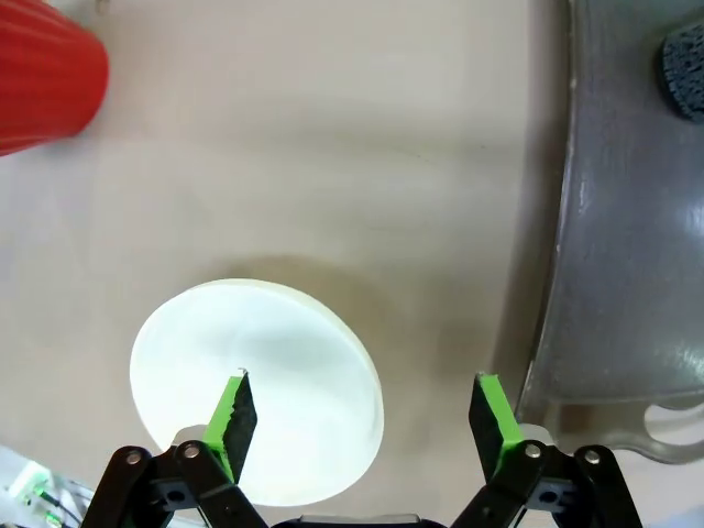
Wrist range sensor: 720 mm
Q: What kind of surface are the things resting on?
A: A plain, pale beige surface
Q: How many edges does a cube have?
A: A cube has twelve edges.
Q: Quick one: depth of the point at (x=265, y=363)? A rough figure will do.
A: The camera is 15cm from the point at (x=265, y=363).
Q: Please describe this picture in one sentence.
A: A black gripper with green-lined fingers is above a pale surface holding a round white dish-like object, with part of a red object at the upper left and a grey metallic tray-like object with a dark item in it on the right.
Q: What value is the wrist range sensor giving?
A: 720 mm
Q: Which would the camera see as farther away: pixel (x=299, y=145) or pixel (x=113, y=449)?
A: Pixel (x=113, y=449) is the farther one.
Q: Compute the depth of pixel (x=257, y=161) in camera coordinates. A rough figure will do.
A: That's 18cm.
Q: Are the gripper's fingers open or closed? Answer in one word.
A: Open
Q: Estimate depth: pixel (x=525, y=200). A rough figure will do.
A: 17cm from the camera.
